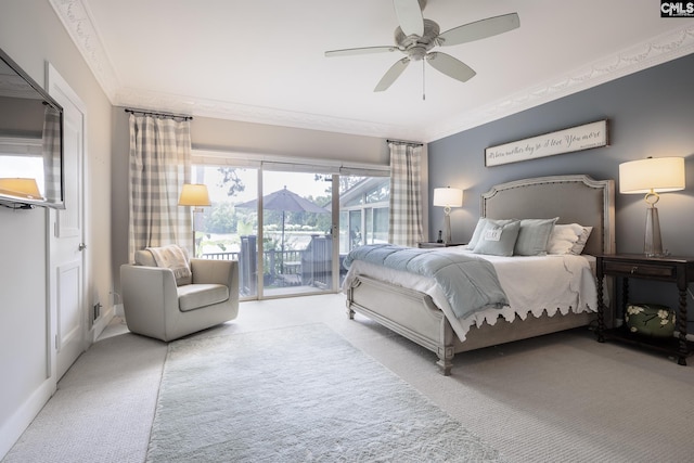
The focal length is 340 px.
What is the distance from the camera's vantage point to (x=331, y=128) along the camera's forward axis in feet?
17.0

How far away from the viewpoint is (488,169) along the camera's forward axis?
4.77 meters

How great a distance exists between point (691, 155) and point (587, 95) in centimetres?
113

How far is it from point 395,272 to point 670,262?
6.78 ft

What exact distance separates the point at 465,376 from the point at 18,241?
2.78 metres

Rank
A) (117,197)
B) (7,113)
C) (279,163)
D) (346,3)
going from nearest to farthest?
(7,113) < (346,3) < (117,197) < (279,163)

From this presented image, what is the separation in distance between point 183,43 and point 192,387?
2809mm

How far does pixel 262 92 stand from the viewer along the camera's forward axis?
161 inches

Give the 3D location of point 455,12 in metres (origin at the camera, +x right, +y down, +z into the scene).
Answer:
(0.81, -1.63, 2.54)

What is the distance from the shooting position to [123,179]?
411 centimetres

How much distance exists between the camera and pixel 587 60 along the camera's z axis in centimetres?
336

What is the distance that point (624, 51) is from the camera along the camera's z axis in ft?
10.4

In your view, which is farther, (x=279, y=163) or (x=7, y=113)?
(x=279, y=163)

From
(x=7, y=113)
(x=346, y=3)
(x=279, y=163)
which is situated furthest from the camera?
(x=279, y=163)

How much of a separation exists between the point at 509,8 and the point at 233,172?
3.59m

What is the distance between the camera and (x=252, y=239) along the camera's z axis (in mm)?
4816

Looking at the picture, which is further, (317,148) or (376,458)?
(317,148)

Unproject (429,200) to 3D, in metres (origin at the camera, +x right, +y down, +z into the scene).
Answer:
(1.43, -0.54, 5.91)

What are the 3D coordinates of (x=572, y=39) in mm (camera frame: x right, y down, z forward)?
(1941, -1656, 2949)

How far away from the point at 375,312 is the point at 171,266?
2.14m

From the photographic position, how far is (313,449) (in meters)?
1.60

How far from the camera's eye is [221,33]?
2840 mm
